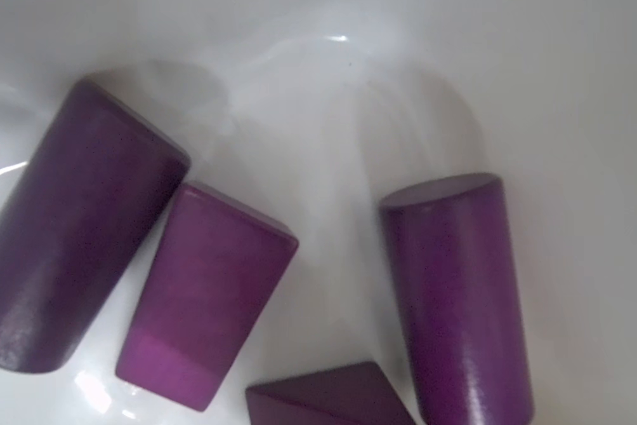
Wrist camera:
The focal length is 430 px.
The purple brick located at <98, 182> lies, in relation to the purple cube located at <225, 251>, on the left side of it in the image.
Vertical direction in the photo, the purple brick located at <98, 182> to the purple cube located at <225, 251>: down.
